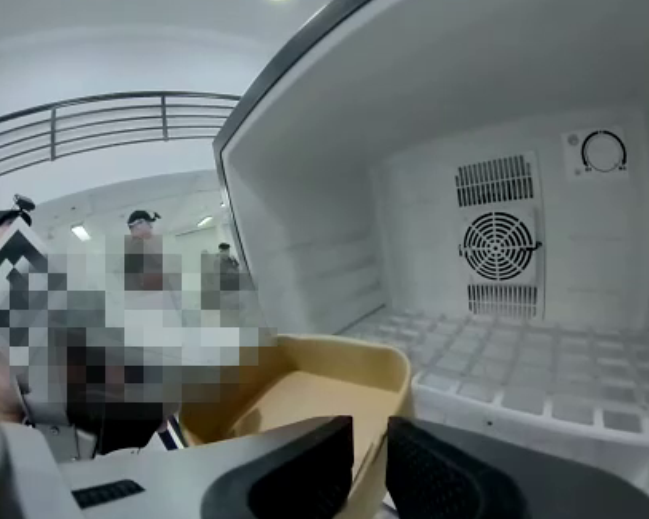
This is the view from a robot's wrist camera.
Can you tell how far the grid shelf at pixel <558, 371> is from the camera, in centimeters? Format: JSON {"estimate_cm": 12.1}
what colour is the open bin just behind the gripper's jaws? it's a pale yellow or tan colour.
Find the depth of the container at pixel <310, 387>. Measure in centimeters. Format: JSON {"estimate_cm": 16.7}
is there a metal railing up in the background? yes, at the upper left.
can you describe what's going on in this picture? a gripper with dark jaws is in front of a yellowish bin, next to the open white interior of what looks like a fridge. the interior has a grid-like shelf, with a round vent and a dial on its back wall. off to the left there are a few people in a bright white room, partly blurred out, with a railing above them.
